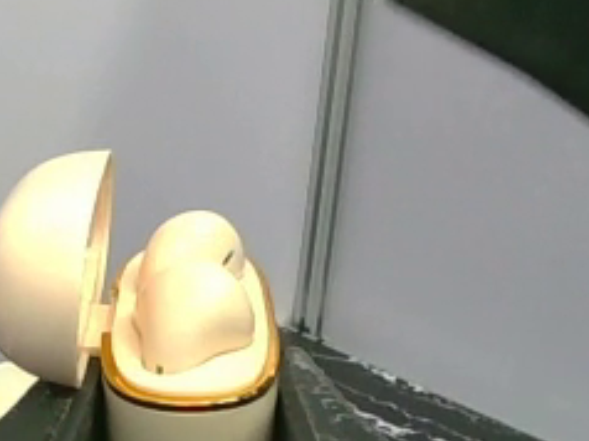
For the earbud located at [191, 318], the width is 0.6 inches.
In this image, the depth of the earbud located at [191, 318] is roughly 4.5 inches.
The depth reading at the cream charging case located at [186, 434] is 4.4 inches.
